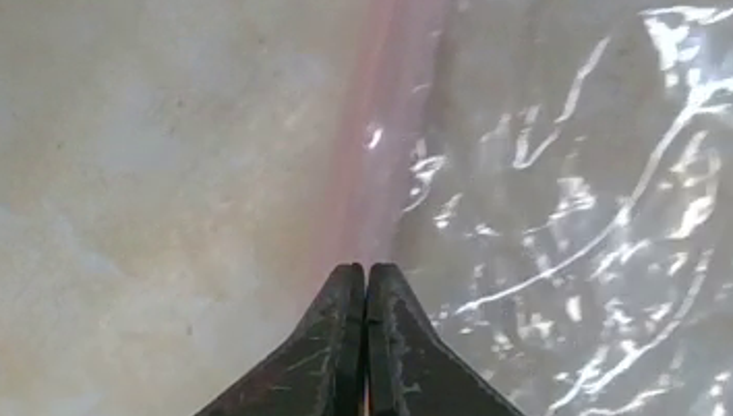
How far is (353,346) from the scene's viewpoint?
0.356ft

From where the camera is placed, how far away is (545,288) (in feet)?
0.612

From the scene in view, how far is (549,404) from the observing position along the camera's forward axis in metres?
0.190

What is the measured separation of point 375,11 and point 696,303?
9.0cm

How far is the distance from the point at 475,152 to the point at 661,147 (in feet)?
0.125

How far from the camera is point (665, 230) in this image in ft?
0.603

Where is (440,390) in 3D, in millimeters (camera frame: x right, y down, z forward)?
(8, 19, 94)

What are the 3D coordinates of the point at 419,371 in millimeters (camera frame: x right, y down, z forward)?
(6, 18, 99)

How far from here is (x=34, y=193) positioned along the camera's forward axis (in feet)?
0.611

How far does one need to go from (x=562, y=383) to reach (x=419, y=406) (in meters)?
0.108

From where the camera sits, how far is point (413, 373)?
98 millimetres

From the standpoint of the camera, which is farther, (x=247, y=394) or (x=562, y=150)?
(x=562, y=150)

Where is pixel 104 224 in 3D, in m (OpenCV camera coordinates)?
(-0.054, 0.003, 0.187)

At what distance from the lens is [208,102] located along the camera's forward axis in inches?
7.18

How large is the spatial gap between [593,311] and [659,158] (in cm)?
3.5

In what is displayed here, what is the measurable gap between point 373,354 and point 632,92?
0.099 meters

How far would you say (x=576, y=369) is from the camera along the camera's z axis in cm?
18.9

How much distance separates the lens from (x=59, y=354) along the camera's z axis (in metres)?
0.191

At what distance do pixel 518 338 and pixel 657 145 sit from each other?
0.049m

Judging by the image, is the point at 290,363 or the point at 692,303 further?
the point at 692,303
